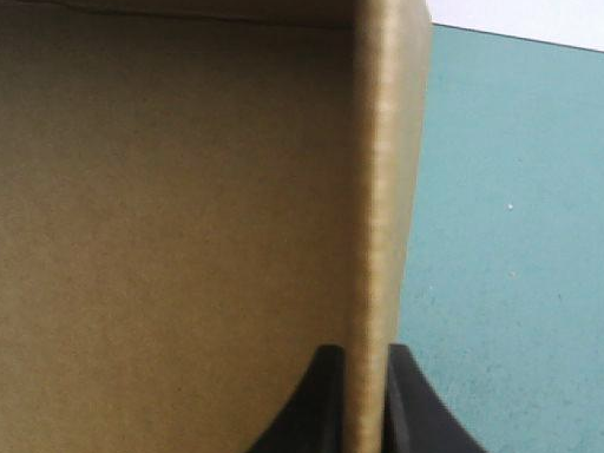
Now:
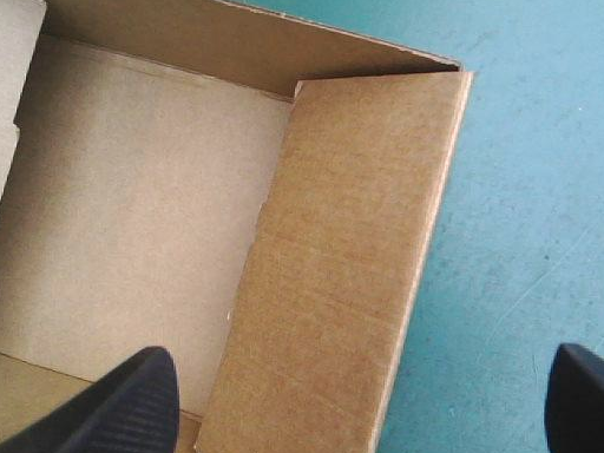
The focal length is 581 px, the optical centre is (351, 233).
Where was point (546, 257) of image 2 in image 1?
hidden
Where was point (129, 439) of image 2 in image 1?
on the gripper
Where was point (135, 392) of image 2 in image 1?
on the gripper
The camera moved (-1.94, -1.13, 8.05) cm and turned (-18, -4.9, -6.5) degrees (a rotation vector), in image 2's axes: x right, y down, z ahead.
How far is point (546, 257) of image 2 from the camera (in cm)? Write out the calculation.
Match in image 1: hidden, so can't triangulate
Estimated depth ~ 30.3 cm
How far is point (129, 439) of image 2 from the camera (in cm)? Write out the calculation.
Match in image 1: it moves with the camera, so can't triangulate
Estimated depth ~ 9.9 cm
